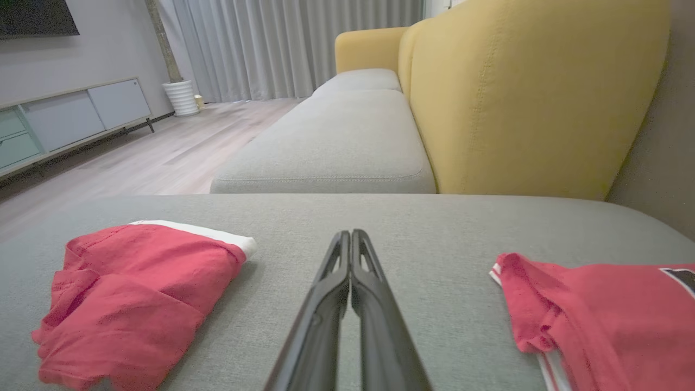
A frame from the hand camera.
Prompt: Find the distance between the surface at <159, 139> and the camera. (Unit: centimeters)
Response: 232.6 cm

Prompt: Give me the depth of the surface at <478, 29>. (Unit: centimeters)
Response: 44.7 cm

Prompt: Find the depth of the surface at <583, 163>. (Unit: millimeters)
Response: 470 mm

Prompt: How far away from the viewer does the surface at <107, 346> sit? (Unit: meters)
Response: 0.183 m

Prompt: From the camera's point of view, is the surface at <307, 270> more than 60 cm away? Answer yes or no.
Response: no

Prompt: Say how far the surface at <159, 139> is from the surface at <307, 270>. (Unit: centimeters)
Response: 270.6 cm

